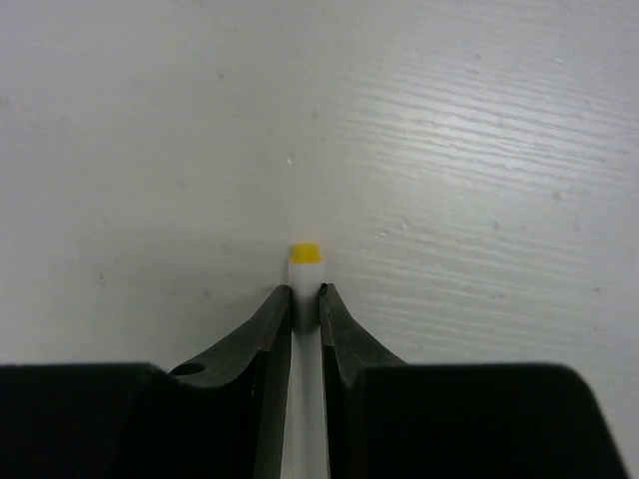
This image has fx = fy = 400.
Along the viewing direction, how far away is the spot at pixel x=80, y=93?
Answer: Maybe 151 millimeters.
Along the viewing direction, how far away is the spot at pixel x=365, y=77?
Answer: Maybe 145 millimeters.
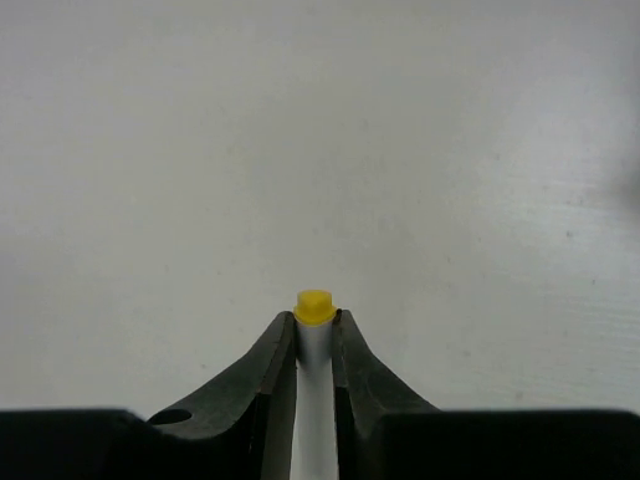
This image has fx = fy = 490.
Along the viewing direction, how far away is the spot at pixel x=406, y=55?
Answer: Maybe 295 millimeters.
Along the viewing direction, how far away is the spot at pixel x=311, y=450?
Answer: Maybe 159 millimeters.
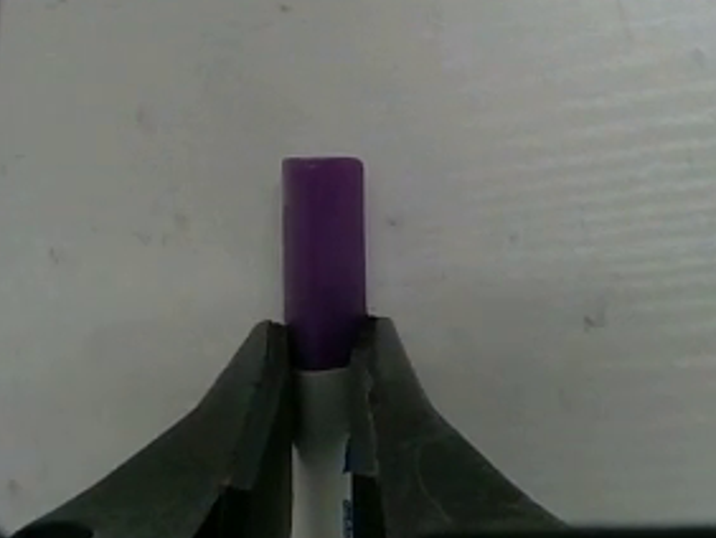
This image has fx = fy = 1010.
Along the viewing direction, how far away is the spot at pixel x=120, y=394?
Answer: Maybe 173 millimeters.
Along the viewing direction, how far away is the spot at pixel x=524, y=305?
Answer: Maybe 159 millimeters.
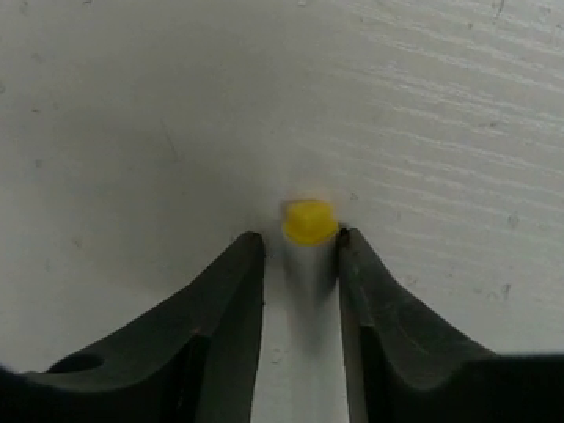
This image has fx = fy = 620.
Along the viewing direction, how far away is the spot at pixel x=536, y=76?
Answer: Maybe 132 millimeters.
Along the viewing direction, how far away is the spot at pixel x=91, y=203?
Answer: Maybe 152 millimeters.
